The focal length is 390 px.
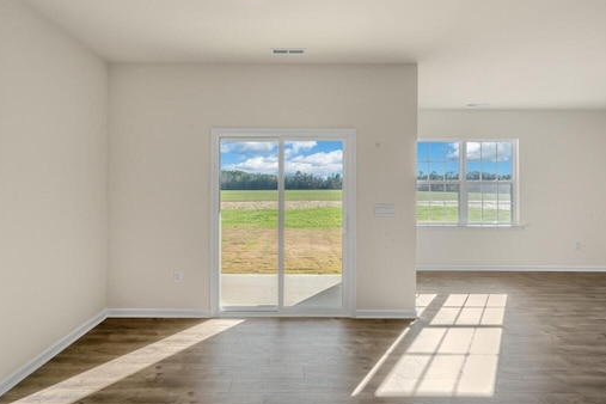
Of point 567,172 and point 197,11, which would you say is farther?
point 567,172

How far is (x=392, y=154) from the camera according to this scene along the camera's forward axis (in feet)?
13.9

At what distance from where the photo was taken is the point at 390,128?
13.9 ft

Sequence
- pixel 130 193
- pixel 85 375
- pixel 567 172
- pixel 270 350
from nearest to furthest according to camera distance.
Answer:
pixel 85 375
pixel 270 350
pixel 130 193
pixel 567 172

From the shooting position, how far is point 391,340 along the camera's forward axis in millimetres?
3672

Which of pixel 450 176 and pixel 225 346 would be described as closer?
pixel 225 346

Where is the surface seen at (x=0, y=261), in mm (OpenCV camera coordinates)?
(-2028, 397, 2487)

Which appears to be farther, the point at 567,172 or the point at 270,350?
the point at 567,172

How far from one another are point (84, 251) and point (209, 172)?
1446mm

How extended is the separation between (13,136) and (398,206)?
3515 mm

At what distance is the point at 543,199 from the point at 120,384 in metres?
6.97

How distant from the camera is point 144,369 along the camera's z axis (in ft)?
9.67

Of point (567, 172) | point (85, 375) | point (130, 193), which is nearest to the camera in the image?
point (85, 375)

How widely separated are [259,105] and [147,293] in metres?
2.38

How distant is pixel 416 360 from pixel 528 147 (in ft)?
16.9

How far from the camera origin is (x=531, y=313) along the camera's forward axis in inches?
180

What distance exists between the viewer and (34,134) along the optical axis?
283 cm

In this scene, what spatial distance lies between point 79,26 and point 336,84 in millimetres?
2500

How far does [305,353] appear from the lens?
10.9 ft

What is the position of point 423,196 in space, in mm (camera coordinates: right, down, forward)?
(2111, -102, 6953)

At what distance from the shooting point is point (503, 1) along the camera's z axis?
9.21 feet

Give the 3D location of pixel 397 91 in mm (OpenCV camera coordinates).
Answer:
(1011, -1197, 4202)

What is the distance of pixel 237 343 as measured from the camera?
349 cm
